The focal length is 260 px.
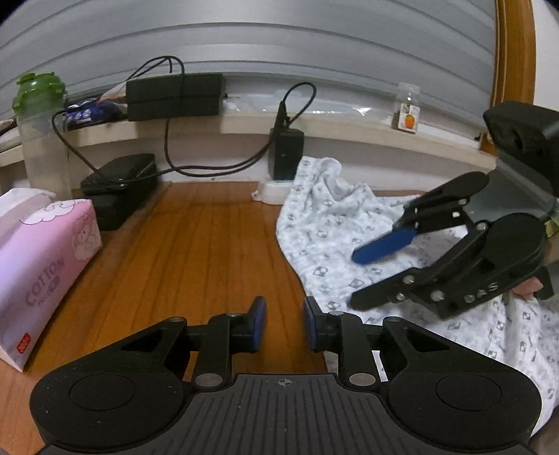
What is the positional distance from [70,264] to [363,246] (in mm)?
258

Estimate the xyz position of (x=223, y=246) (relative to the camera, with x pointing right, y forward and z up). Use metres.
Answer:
(-0.065, 0.259, -0.011)

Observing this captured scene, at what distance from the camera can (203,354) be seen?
0.240 feet

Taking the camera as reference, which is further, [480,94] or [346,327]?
[480,94]

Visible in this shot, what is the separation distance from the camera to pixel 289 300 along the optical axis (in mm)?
204

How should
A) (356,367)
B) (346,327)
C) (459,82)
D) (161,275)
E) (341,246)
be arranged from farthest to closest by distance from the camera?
(459,82) > (341,246) > (161,275) > (346,327) > (356,367)

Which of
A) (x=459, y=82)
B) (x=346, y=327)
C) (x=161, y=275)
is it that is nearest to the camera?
(x=346, y=327)

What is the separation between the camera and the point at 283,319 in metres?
0.19

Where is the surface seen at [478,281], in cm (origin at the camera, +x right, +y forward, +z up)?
(10.8, 11.7, -2.5)

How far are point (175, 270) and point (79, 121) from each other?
334 mm

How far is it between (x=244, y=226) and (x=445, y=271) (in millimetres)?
217

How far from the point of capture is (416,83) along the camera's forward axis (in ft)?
1.45

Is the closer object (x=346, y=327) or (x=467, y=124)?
(x=346, y=327)

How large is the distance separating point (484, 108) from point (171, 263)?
2.523ft

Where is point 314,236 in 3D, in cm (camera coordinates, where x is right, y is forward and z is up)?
(2.8, 26.6, 0.0)

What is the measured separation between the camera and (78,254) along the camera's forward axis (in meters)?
0.17

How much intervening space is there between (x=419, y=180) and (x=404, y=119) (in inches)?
5.66

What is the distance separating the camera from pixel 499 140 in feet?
0.44

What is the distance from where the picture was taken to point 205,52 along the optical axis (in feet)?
1.18

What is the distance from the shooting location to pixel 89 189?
24.3 centimetres

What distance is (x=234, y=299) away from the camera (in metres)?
0.20

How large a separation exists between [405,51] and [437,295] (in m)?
0.52

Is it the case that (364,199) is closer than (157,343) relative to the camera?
No
